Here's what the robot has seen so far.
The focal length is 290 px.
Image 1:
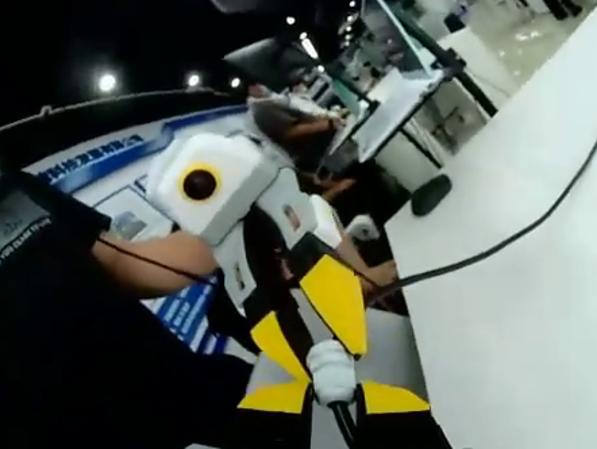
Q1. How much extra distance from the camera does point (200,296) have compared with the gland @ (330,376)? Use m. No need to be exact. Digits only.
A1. 1.80

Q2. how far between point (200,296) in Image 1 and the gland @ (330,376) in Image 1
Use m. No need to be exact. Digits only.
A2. 1.99

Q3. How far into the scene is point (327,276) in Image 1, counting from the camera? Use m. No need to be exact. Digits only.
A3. 0.14

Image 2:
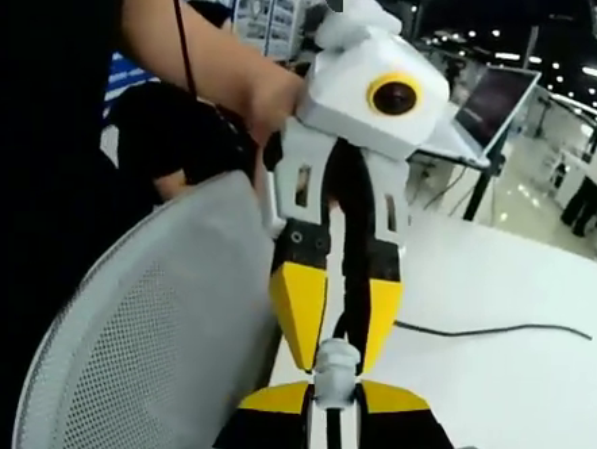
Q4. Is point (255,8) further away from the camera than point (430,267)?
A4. Yep

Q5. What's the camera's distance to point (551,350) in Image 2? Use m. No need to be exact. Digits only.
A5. 0.29

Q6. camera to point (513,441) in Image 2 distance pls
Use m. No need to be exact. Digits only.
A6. 0.19

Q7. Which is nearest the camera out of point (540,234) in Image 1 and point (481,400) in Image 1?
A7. point (481,400) in Image 1

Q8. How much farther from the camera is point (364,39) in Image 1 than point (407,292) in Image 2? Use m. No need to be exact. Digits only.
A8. 4.20

